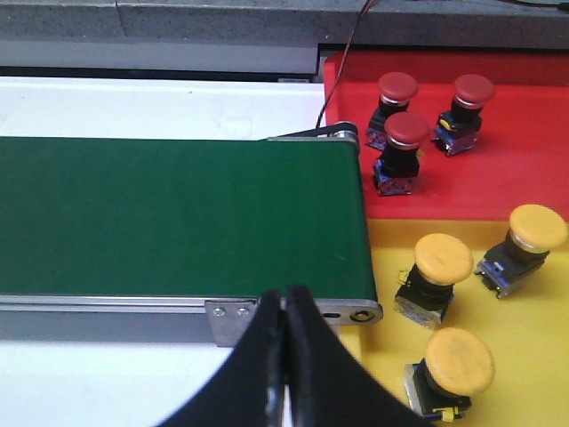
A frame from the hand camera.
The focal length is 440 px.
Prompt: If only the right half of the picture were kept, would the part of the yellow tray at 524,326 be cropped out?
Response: no

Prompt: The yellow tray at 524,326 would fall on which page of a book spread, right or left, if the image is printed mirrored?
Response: left

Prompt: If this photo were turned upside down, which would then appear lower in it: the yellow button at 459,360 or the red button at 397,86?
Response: the red button

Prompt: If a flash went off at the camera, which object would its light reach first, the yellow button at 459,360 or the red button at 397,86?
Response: the yellow button

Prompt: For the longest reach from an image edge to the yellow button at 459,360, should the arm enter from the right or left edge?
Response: left

